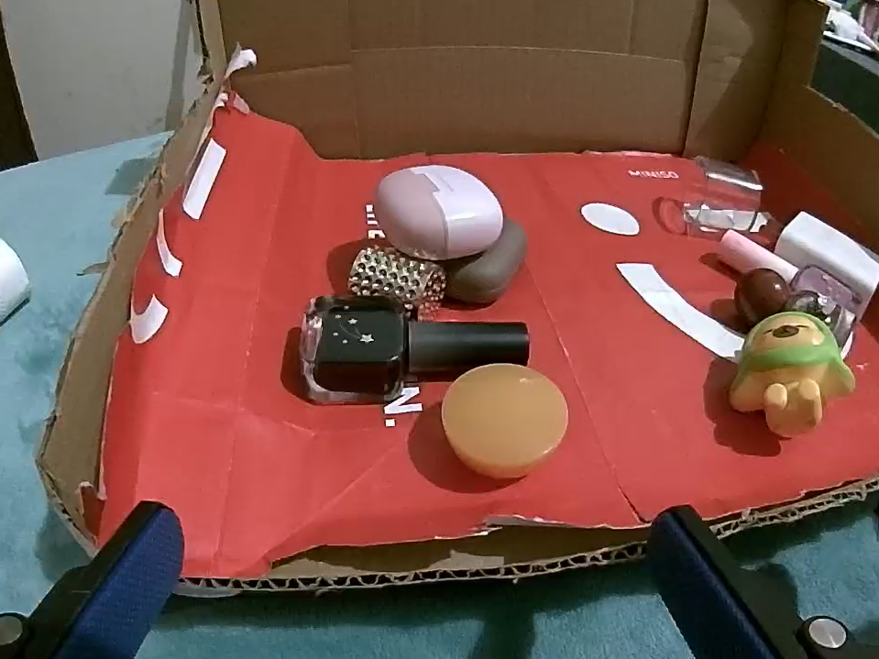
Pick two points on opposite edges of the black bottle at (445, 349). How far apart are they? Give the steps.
Real span ≈ 7.5 cm
Edge pixels: (301, 349), (528, 349)
Span in the image = 528 − 301 = 227 px
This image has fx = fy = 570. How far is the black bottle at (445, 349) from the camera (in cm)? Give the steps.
Depth = focal length × real span ÷ span in the image = 570 × 7.5 ÷ 227 = 18.8 cm
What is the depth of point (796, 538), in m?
0.147
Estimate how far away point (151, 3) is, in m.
1.043
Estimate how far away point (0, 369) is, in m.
0.202
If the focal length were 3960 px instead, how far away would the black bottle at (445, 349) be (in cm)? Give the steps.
Depth = focal length × real span ÷ span in the image = 3960 × 7.5 ÷ 227 = 130.8 cm
